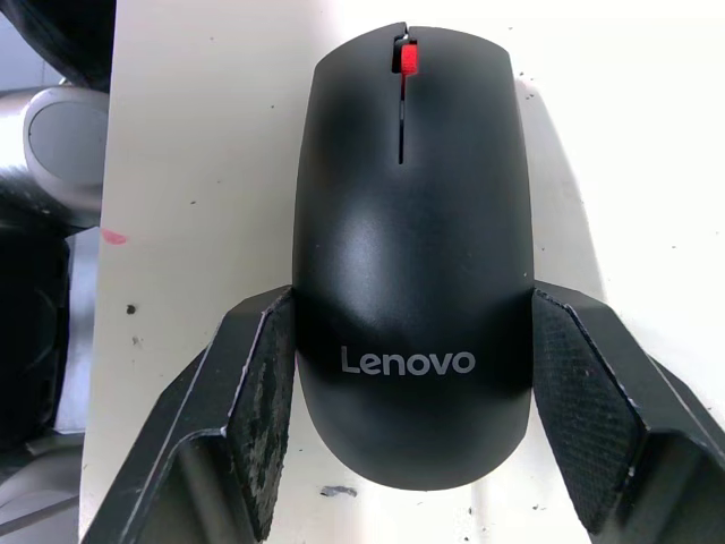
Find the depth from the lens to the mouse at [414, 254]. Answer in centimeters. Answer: 8.6
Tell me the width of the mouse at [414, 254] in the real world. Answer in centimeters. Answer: 5.2
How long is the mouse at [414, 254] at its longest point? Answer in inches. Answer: 4.0
